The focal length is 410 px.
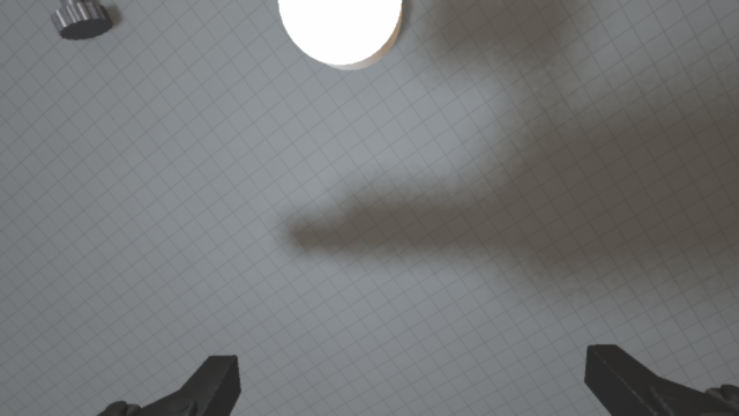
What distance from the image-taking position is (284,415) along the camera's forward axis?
0.853 ft

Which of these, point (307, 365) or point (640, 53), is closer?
point (640, 53)

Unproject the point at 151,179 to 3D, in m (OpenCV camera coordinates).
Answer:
(-0.121, -0.016, 0.229)

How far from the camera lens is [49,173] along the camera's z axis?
0.764 ft

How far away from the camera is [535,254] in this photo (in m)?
0.22

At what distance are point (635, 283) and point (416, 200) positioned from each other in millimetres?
126

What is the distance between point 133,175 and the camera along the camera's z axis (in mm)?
229

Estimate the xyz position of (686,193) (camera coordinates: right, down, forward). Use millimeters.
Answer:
(160, -7, 208)

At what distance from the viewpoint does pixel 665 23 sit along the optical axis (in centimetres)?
19.0

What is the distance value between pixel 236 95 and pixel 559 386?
244mm

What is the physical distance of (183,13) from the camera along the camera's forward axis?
20.6 cm

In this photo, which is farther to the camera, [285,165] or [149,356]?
[149,356]

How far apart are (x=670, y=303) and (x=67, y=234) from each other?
13.46 inches

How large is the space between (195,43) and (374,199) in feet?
0.40

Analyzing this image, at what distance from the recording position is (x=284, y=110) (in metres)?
0.21

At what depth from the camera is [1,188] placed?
23.7 cm
